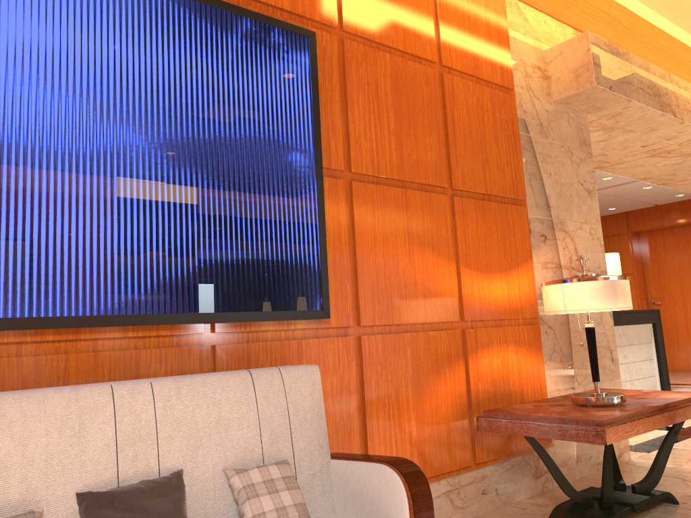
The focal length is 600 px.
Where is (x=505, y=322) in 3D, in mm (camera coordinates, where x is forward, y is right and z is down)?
(3772, 1007, 553)

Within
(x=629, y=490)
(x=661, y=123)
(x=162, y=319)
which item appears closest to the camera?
(x=162, y=319)

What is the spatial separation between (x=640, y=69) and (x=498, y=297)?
255 cm

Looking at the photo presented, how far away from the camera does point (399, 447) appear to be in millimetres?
3032

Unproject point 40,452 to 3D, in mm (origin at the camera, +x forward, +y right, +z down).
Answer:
(1775, -904, 647)

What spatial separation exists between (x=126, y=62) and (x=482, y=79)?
96.6 inches

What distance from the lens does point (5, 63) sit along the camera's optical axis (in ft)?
6.93

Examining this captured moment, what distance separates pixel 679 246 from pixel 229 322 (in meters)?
11.0

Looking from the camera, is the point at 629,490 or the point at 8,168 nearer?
the point at 8,168

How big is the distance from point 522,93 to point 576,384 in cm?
212

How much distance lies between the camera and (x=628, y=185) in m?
8.62

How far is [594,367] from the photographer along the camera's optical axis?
10.5ft

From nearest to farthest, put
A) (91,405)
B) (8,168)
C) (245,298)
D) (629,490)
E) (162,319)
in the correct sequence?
1. (91,405)
2. (8,168)
3. (162,319)
4. (245,298)
5. (629,490)

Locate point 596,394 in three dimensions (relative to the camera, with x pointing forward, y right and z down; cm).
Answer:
(316, 133, 84)

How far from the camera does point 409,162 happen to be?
3.42 meters

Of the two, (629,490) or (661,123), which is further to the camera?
(661,123)

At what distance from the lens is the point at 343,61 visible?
3.25m

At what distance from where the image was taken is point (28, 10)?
2.19m

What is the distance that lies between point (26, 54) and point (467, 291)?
2.54 m

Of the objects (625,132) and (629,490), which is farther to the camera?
(625,132)

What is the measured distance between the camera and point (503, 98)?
413 cm

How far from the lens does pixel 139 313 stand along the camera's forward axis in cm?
226

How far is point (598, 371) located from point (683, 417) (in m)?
0.48
